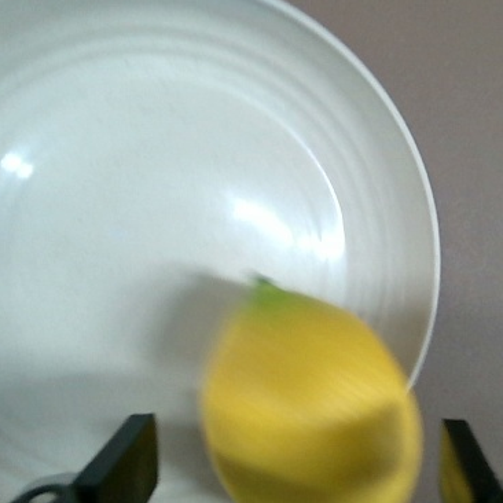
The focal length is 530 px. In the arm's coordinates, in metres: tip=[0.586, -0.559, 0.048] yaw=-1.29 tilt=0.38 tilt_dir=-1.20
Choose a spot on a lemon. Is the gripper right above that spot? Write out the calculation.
Lemon: pixel (308, 406)
Where the gripper would land: (299, 449)
Offset right in the picture ≈ -0.004 m
Offset up in the picture ≈ 0.022 m
Picture right, in the arm's axes = (cos(yaw), sin(yaw)) = (cos(-1.29), sin(-1.29)) = (0.277, -0.961)
Picture up, in the arm's axes = (-sin(yaw), cos(yaw)) = (0.961, 0.277)
Move = offset right × picture right + offset up × picture up = -0.004 × (0.277, -0.961) + 0.022 × (0.961, 0.277) = (0.020, 0.010) m
Target = tip + move = (0.586, -0.559) + (0.020, 0.010) = (0.606, -0.549) m
Distance to move = √(0.020² + 0.010²) = 0.022 m
Lined up (within 0.02 m)? 0.022 ≥ 0.02, so no
